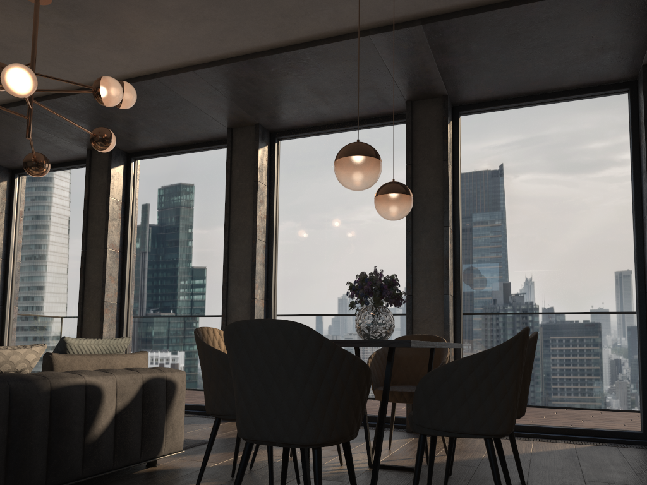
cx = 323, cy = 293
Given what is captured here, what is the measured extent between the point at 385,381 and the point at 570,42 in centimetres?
321

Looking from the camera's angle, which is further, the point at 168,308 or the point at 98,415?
the point at 168,308

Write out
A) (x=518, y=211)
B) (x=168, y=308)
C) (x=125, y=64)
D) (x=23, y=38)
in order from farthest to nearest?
(x=168, y=308) > (x=518, y=211) > (x=125, y=64) > (x=23, y=38)

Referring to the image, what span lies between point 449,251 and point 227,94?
8.04 feet

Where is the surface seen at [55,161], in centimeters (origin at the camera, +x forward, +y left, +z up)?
(702, 336, 166)

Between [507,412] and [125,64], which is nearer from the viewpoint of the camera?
[507,412]

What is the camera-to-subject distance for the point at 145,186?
6.57 m

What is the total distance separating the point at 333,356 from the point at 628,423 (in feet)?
11.9

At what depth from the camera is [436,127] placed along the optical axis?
16.6 feet

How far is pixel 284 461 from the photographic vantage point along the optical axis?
236 centimetres

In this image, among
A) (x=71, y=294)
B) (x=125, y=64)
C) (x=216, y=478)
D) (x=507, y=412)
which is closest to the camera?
(x=507, y=412)

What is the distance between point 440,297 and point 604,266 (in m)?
1.38

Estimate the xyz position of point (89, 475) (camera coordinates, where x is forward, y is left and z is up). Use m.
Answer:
(2.78, 1.17, -0.91)

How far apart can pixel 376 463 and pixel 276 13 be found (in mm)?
3127

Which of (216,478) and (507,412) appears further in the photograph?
(216,478)

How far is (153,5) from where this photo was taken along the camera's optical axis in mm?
3832

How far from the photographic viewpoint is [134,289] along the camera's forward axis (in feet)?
21.3

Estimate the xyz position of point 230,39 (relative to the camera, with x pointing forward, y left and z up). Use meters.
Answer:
(4.25, 0.70, 1.94)

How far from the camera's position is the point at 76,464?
267 centimetres

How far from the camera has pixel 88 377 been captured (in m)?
2.80

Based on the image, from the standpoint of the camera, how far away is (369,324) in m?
2.92

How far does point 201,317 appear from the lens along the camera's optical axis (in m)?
6.12

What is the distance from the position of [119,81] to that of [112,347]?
1.89 m
